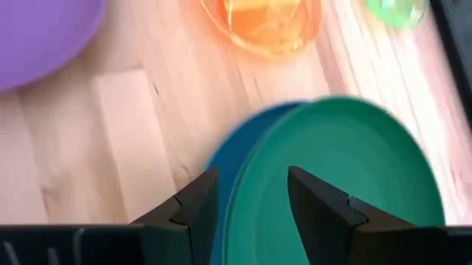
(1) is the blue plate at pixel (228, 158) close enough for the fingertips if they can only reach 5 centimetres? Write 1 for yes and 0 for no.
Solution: 0
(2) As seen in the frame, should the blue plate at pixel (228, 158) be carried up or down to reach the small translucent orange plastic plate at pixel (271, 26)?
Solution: Up.
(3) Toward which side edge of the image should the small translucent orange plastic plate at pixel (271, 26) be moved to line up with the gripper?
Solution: Left.
